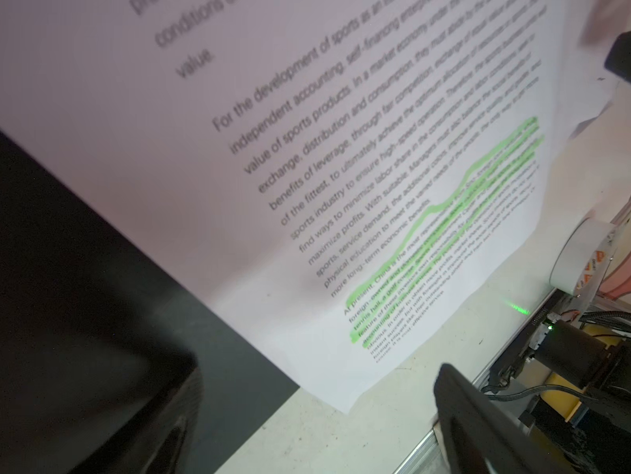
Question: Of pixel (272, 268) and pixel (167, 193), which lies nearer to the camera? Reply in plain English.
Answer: Pixel (167, 193) sits closer.

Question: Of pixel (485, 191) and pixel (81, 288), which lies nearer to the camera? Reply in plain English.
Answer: Pixel (81, 288) sits closer.

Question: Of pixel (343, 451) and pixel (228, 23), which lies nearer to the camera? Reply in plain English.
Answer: Pixel (228, 23) sits closer.

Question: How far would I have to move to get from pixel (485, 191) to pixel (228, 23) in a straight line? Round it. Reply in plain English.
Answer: approx 16 centimeters

